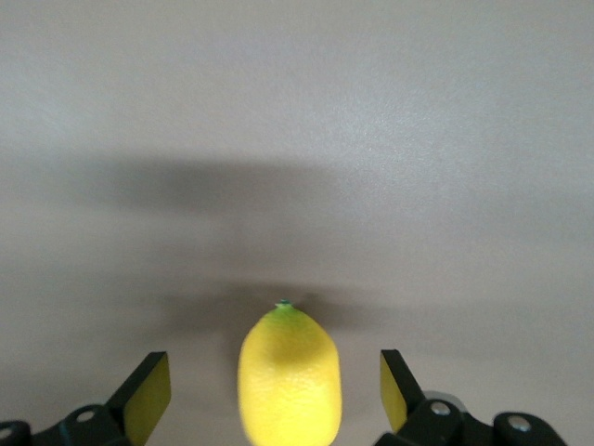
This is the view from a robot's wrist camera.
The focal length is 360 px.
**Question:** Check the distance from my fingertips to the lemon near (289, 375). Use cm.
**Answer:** about 2.7 cm

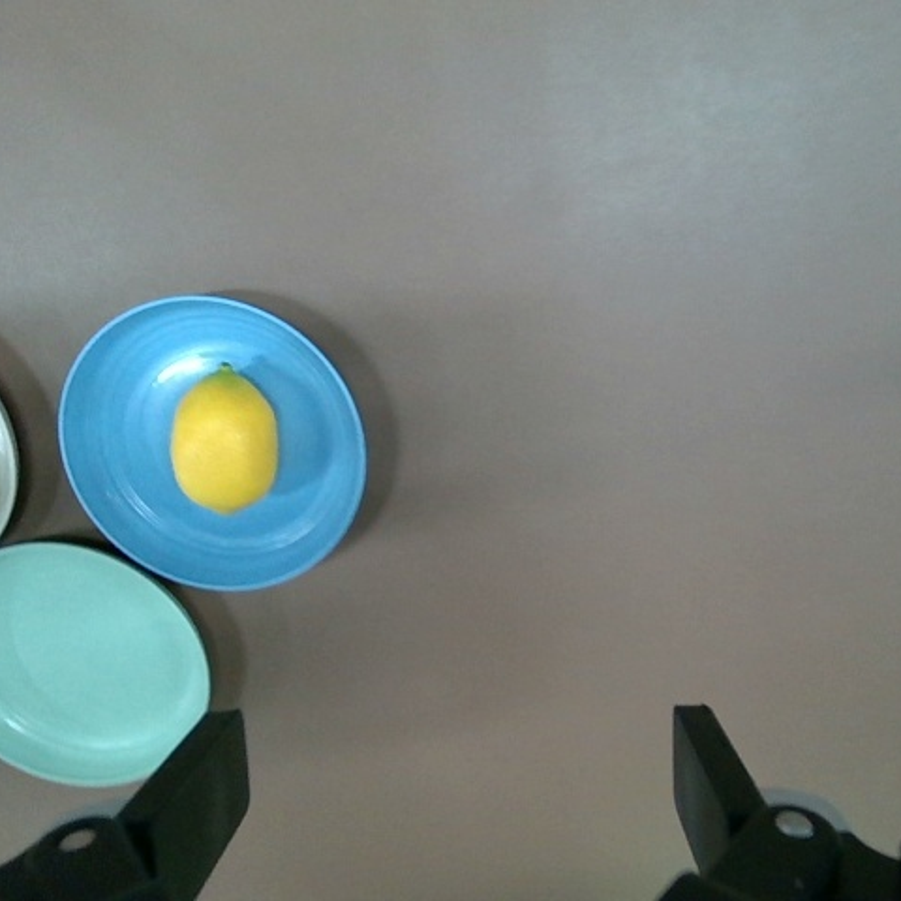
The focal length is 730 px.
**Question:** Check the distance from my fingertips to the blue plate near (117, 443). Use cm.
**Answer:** about 40.4 cm

